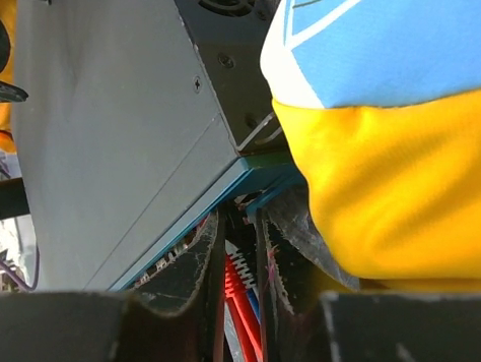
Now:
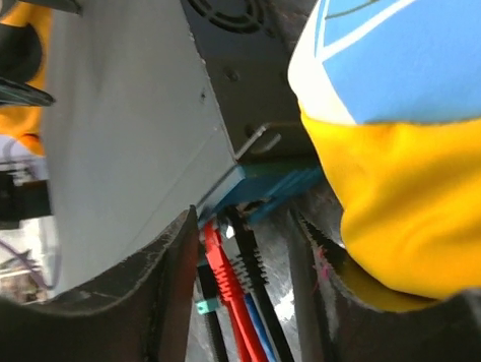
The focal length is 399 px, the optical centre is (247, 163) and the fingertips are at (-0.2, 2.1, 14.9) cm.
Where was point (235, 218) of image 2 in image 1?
[234, 212]
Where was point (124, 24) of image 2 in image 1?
[101, 11]
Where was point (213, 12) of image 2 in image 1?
out of view
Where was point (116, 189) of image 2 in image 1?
[101, 186]
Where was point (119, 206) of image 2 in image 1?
[105, 204]
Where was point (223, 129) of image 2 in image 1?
[223, 119]
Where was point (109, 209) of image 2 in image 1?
[93, 207]
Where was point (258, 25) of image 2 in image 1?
[249, 8]
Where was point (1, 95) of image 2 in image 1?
out of view
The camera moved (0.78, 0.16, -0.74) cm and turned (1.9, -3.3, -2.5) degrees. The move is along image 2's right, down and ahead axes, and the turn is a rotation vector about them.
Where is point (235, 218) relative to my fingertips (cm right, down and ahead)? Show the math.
Match in image 1: (234, 212)
Lens distortion: small
With the camera's turn undone = (234, 212) rotated by (-1.9, 3.3, 2.5) degrees = (255, 225)
Shift in x = 255 - 235 = 20 px
Pixels from centre = 255 - 247 = 8 px
Depth = (focal length * move right - pixels from centre * move ahead) / shift = (399 * 0.78 - 8 * (-0.74)) / 20 = (311.22 - (-5.92)) / 20 = 317.14 / 20 = 15.9 cm
Right of the camera = (x - centre x) * depth / focal length = (235 - 247) * 15.9 / 399 = -0.5 cm
Down from the camera = (y - centre y) * depth / focal length = (218 - 163) * 15.9 / 399 = 2.2 cm
Offset = (right, down, depth) - fingertips = (-0.5, 2.2, 15.9) - (-0.2, 2.1, 14.9) = (-0.3, 0.1, 1.0) cm
Between the fingers? maybe
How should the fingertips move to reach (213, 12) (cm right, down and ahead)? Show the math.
Match in image 1: out of view, so can't triangulate
Depth by eye: about 15.5 cm
Right of the camera = (x - centre x) * depth / focal length = (213 - 247) * 15.5 / 399 = -1.3 cm
Down from the camera = (y - centre y) * depth / focal length = (12 - 163) * 15.5 / 399 = -5.9 cm
Offset = (right, down, depth) - fingertips = (-1.3, -5.9, 15.5) - (-0.2, 2.1, 14.9) = (-1.1, -8.0, 0.6) cm
Between the fingers? no
